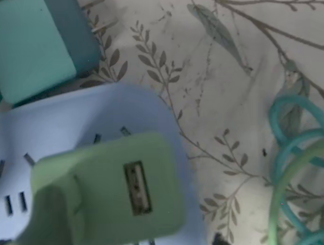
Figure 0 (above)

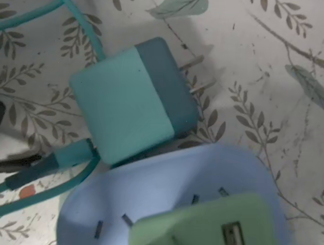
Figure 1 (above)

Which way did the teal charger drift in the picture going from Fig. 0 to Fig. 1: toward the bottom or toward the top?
toward the bottom
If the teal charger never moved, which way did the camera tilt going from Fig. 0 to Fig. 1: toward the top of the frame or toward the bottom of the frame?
toward the top of the frame
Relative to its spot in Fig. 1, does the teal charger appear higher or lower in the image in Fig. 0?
higher
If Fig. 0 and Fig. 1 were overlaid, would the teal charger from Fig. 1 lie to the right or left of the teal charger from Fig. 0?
right
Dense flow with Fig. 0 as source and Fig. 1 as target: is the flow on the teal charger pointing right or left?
right
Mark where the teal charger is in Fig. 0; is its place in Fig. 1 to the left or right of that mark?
right
